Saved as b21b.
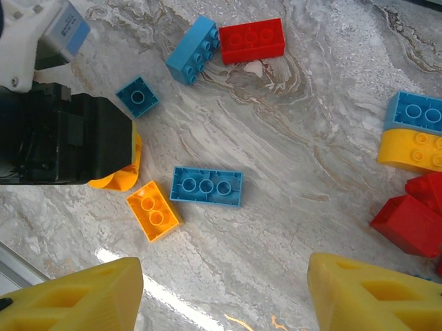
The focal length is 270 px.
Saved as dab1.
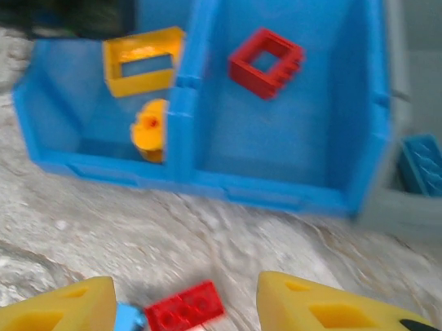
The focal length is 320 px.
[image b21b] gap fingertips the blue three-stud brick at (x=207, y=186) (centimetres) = 15.6
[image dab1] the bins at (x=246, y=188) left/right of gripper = right
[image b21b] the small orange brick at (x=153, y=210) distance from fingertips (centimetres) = 16.6
